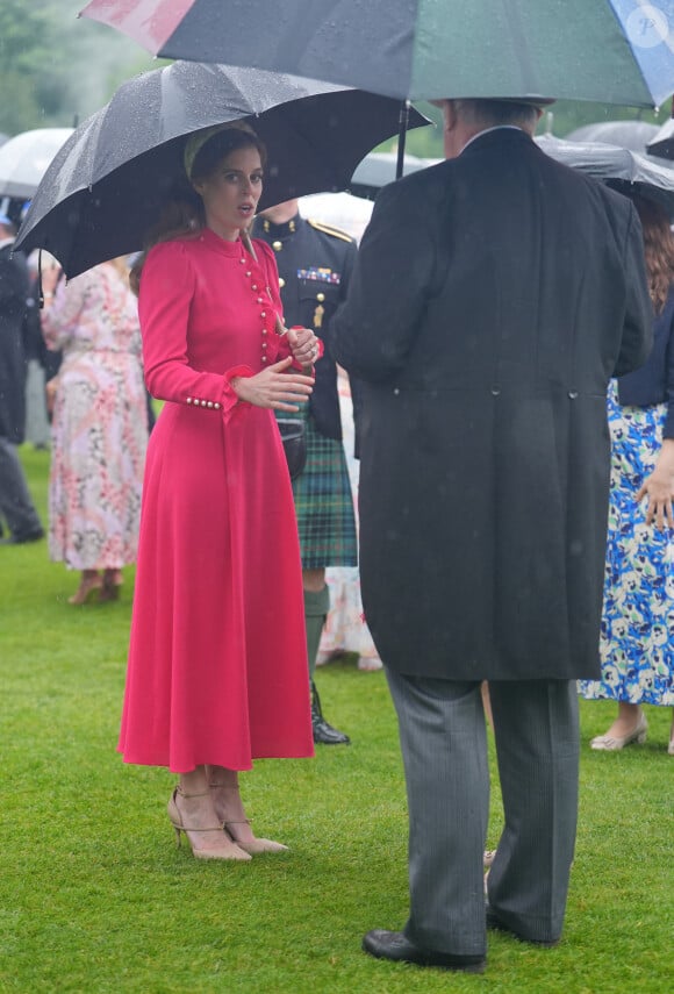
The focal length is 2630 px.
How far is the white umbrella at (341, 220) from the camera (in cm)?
1355.4
